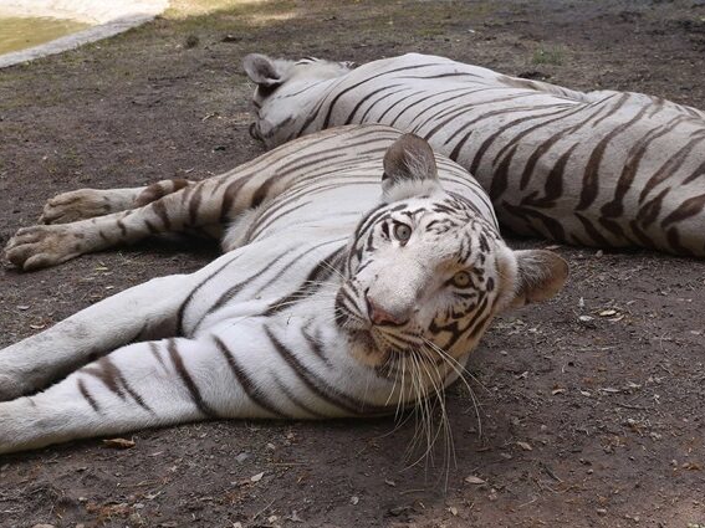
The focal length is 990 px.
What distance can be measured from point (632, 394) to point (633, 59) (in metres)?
4.02

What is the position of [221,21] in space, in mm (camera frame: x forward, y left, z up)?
(8337, 1091, 2027)

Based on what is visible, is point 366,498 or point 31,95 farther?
point 31,95

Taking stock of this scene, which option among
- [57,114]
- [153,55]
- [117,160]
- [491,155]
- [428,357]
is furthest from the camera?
[153,55]

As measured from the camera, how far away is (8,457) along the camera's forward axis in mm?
2303

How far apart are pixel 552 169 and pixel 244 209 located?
3.60 feet

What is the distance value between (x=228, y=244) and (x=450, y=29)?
458cm

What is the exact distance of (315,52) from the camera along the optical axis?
274 inches

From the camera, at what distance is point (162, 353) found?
2449 mm

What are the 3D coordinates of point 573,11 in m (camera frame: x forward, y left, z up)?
(7.77, -1.74, 1.99)

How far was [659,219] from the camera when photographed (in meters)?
3.33

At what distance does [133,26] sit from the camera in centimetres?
816

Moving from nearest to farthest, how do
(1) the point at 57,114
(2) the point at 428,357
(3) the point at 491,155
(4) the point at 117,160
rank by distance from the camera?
1. (2) the point at 428,357
2. (3) the point at 491,155
3. (4) the point at 117,160
4. (1) the point at 57,114

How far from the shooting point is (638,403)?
2596mm

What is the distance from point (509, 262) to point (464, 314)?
198mm

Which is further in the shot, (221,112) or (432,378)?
(221,112)

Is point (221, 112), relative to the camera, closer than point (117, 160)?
No

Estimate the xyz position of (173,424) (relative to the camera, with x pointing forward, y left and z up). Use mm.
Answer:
(2438, 437, -392)

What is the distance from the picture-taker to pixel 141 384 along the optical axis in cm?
242

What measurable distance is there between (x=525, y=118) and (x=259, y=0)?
6.16 meters

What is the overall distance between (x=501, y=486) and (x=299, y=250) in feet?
2.73

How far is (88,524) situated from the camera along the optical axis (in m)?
2.12

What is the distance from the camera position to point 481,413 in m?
2.55
